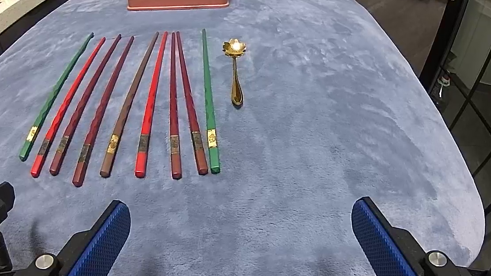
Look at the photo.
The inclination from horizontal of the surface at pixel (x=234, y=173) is 0 deg.
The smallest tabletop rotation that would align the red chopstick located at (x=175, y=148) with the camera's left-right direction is 78 deg.
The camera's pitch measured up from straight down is 43 deg.
